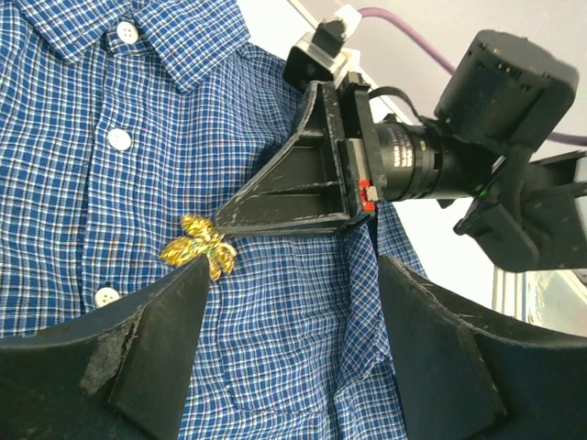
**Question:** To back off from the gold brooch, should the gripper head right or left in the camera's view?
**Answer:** Right

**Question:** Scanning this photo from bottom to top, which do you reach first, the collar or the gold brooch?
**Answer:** The gold brooch

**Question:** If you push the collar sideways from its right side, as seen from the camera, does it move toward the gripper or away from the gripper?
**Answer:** Away from the gripper

